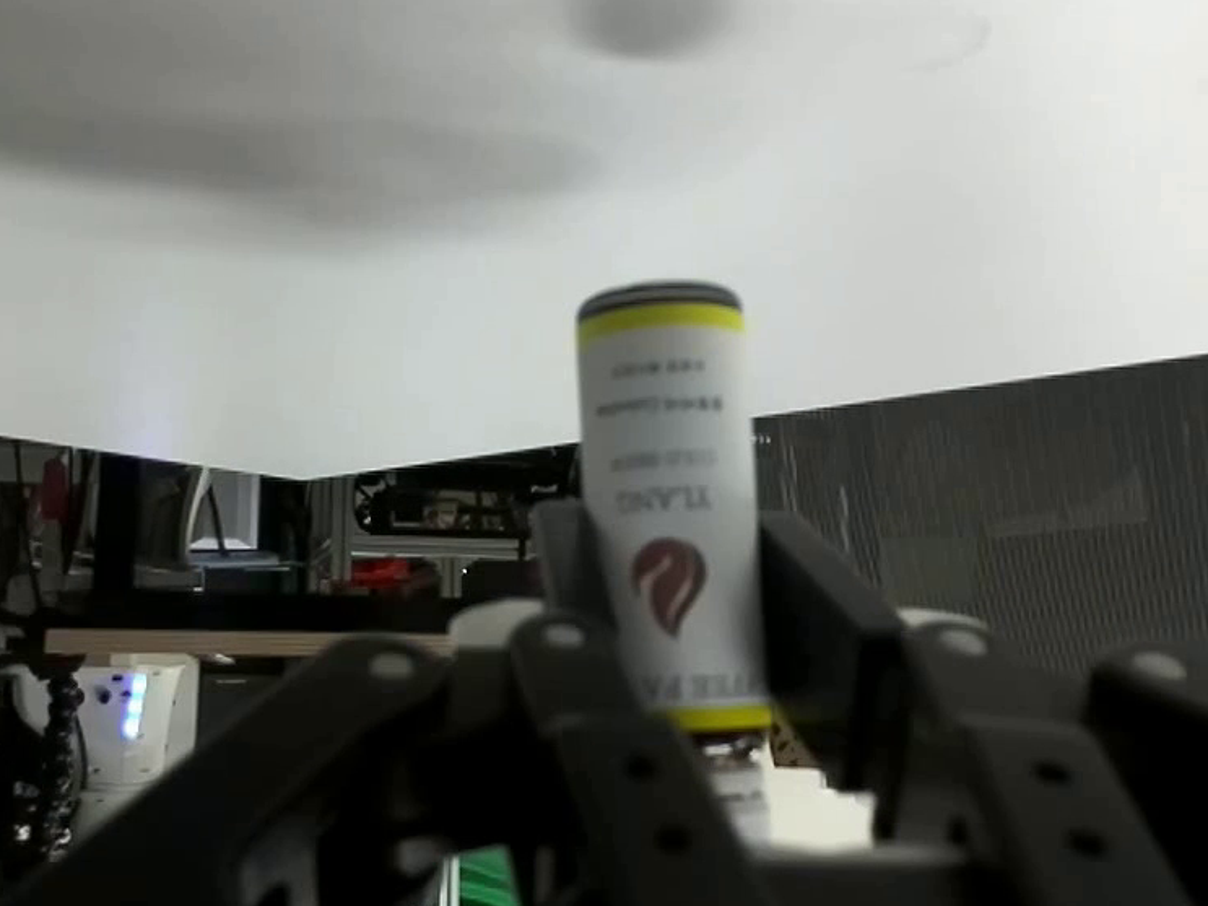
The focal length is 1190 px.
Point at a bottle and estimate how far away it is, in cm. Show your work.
Location: (670, 505)
Edges: (604, 569), (758, 558)
Size in the image = sqrt((758 - 604)^2 + (569 - 558)^2) = 154 px
Real size ≈ 2.0 cm
Depth = focal length * real size / size in the image = 1190 * 2.0 / 154 = 15.5 cm
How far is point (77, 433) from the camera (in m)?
0.404
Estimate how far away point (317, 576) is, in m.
2.602
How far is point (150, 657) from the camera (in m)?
1.405
